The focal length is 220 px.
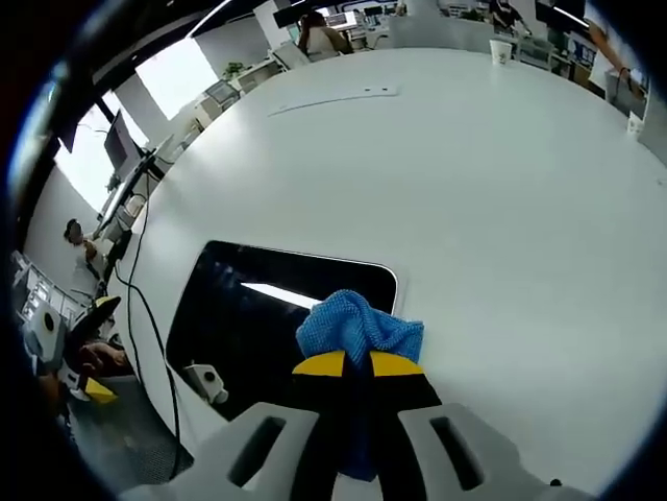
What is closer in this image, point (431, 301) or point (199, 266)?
point (431, 301)

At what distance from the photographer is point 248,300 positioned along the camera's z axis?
0.17 m

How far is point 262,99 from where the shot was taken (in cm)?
55.4

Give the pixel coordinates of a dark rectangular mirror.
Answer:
[250, 308]

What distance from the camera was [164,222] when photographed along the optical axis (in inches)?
12.86

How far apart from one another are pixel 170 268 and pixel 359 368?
30.3 cm

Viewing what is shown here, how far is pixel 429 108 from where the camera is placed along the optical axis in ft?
0.85

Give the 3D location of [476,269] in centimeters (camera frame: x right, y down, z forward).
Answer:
(9.3, 1.1, 13.8)

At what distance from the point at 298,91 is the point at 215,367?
63.2 centimetres

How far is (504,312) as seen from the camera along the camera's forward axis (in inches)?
4.62

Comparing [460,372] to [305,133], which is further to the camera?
[305,133]

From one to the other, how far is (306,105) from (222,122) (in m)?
0.42

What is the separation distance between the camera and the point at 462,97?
26.4cm

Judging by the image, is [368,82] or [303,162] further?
[368,82]

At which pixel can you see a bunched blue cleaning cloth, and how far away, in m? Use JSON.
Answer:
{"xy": [357, 328], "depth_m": 0.112}

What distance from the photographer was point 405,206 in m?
0.18

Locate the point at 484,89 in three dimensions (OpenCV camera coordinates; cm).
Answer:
(26.8, -32.2, 27.3)

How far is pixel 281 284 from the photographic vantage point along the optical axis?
0.558 feet

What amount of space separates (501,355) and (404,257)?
0.331 feet
